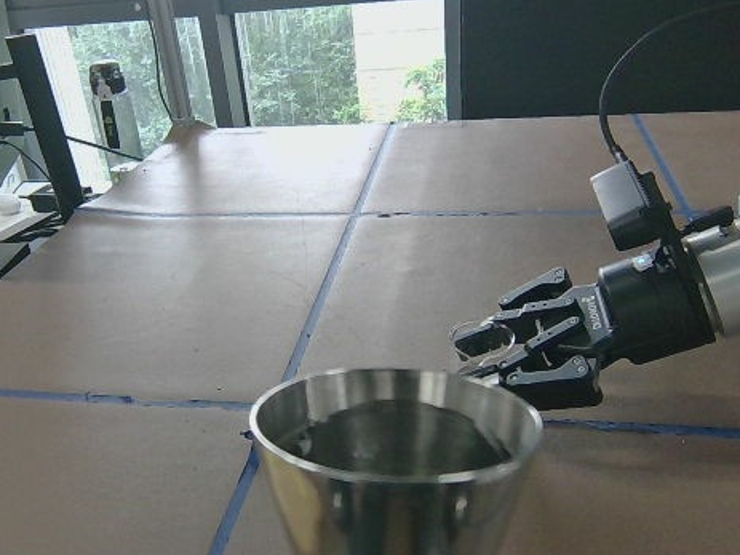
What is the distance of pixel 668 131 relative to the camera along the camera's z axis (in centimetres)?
115.2

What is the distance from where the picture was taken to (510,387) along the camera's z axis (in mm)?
528

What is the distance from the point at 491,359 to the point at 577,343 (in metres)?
0.070

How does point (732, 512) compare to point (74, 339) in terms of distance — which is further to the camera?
point (74, 339)

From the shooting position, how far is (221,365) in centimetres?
67.8

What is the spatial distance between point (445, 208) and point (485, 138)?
0.291 m

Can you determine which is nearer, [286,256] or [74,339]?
[74,339]

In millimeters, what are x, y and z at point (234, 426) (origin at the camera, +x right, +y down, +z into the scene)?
(-111, 121, 599)

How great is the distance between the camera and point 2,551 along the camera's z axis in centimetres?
49.4

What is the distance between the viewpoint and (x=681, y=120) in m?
1.201

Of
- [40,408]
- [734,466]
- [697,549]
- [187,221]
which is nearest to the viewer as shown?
[697,549]

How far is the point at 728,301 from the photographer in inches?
19.26

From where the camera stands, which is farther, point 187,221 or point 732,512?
point 187,221

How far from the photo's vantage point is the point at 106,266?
0.880 meters

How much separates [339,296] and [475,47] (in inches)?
44.31

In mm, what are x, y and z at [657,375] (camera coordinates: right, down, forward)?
(236, 80, 622)

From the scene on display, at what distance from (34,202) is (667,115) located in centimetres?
106.7

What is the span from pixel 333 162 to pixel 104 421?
0.643 m

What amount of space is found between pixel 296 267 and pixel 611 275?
15.88 inches

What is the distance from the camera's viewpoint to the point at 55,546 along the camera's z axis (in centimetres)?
49.5

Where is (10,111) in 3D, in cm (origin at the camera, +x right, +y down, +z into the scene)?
(-54.0, -25.0, 109.3)

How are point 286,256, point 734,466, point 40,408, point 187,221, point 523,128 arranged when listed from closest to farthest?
point 734,466 < point 40,408 < point 286,256 < point 187,221 < point 523,128

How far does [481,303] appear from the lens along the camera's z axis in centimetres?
74.6
